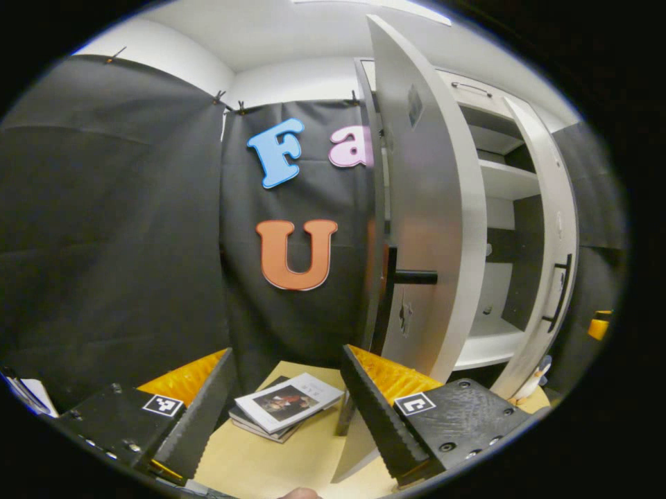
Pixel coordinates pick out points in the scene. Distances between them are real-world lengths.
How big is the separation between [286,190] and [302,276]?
408mm

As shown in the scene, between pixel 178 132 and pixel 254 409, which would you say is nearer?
pixel 254 409

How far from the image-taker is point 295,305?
35.60 inches

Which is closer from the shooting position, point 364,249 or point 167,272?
point 167,272

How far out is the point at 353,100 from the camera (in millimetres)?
840

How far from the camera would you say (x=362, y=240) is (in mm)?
898

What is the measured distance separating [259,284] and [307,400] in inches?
22.83

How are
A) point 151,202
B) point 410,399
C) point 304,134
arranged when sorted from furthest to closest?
point 304,134 > point 151,202 > point 410,399

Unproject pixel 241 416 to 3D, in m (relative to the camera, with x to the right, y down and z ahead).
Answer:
(-0.202, 0.487, 0.372)

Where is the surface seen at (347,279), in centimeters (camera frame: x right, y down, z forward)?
(6.1, 14.0, 90.6)

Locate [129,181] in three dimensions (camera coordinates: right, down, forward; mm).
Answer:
(-586, -243, 418)

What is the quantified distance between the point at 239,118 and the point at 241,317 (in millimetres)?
1098

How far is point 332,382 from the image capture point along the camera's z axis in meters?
0.684

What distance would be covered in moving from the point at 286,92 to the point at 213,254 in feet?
3.303

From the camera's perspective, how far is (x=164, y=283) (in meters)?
0.562

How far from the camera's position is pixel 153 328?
1.632 feet

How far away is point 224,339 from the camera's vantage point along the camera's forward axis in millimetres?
814

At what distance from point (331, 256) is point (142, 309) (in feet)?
2.399

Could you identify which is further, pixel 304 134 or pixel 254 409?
pixel 304 134

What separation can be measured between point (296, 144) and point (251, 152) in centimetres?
20.7

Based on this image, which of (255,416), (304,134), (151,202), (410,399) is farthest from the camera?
(304,134)

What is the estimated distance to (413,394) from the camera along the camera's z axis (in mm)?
73

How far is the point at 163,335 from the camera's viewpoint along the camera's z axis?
1.730 ft
